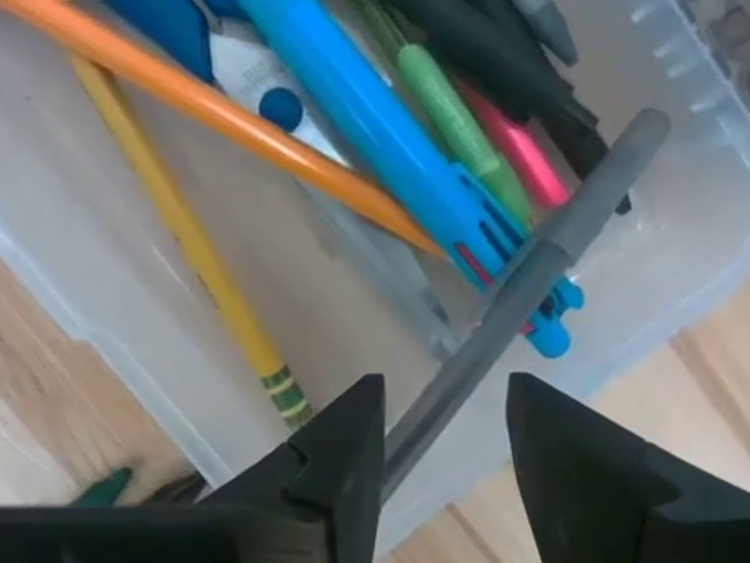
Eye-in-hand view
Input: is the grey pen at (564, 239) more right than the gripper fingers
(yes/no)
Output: Yes
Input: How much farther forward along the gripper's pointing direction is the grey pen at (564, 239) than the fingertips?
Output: 2.2cm.
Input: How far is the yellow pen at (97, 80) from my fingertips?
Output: That's about 10.9cm.
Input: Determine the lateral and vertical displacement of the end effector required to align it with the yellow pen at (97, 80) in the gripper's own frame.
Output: You'd move 8.1cm to the left and 6.0cm up.
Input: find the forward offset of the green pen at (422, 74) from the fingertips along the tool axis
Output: Close to 4.0cm.
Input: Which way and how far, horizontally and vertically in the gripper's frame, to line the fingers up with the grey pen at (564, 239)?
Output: Move 2.6cm to the right and 2.7cm up.
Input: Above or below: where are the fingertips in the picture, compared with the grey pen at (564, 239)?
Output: In the picture, the fingertips are below the grey pen at (564, 239).
